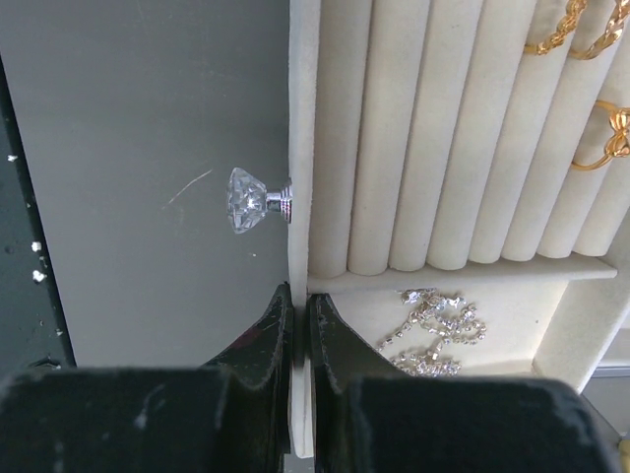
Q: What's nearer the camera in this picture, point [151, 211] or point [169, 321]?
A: Pretty sure it's point [151, 211].
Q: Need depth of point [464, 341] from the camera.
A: Looks like 0.228 meters.
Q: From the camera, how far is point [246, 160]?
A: Its depth is about 0.186 meters.
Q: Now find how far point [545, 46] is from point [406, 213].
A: Estimated: 0.082 meters.
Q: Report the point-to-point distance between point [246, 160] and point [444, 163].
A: Estimated: 0.091 meters.
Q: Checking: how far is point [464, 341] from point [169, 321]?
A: My estimate is 0.174 meters.
